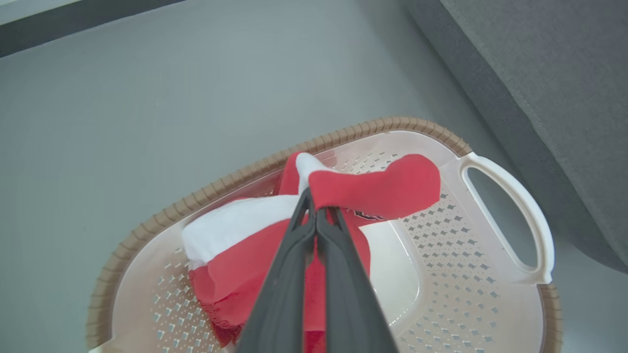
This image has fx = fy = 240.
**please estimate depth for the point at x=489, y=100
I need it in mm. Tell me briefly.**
The point at x=489, y=100 sits 294 mm from the camera.

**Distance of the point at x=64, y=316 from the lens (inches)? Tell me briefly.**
The distance between the lens and the point at x=64, y=316 is 10.1 in.

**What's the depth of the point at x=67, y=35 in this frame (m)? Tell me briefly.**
Along the camera's viewing axis, the point at x=67, y=35 is 0.322 m out.

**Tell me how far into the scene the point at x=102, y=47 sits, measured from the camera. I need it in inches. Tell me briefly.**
Looking through the camera, the point at x=102, y=47 is about 12.9 in away.

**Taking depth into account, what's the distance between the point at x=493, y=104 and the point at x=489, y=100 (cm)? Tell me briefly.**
Measured point to point, the point at x=493, y=104 and the point at x=489, y=100 are 0.7 cm apart.

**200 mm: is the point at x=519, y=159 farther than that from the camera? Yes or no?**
yes

